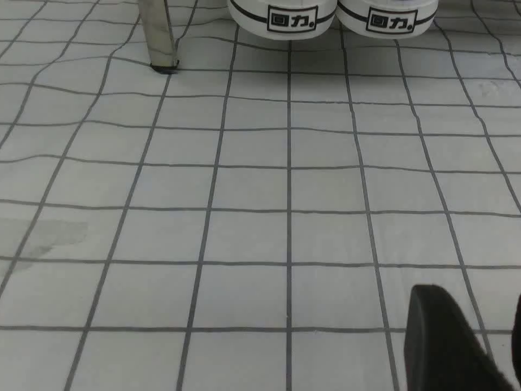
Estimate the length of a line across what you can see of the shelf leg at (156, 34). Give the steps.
Physical span ≈ 2.0 cm
Edges: (145, 37), (171, 32)
Span in the image = √((171 - 145)² + (37 - 32)²) = 26 px
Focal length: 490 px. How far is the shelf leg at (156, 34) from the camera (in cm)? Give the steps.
Depth = focal length × physical span / span in the image = 490 × 2.0 / 26 = 37.7 cm
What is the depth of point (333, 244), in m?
0.28
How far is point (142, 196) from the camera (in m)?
0.30
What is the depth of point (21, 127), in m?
0.34
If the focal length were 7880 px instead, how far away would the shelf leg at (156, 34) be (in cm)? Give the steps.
Depth = focal length × physical span / span in the image = 7880 × 2.0 / 26 = 606.2 cm
